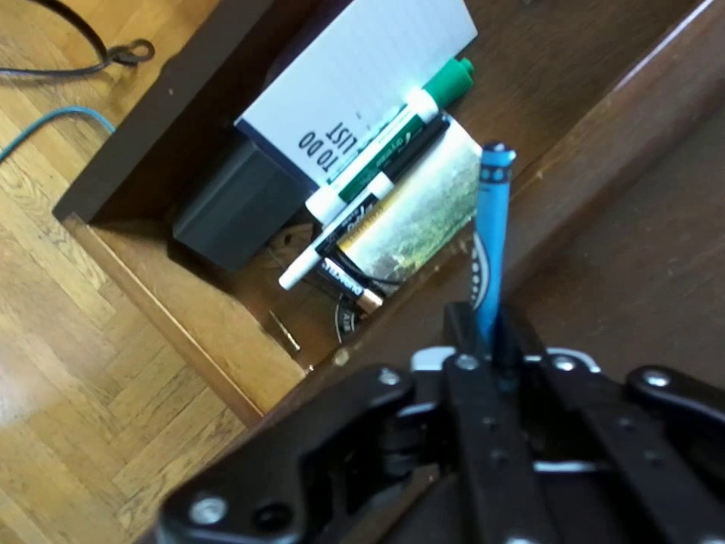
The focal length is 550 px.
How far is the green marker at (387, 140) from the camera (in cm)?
30.4
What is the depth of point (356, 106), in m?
0.297
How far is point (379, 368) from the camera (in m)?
0.122
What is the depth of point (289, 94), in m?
0.271
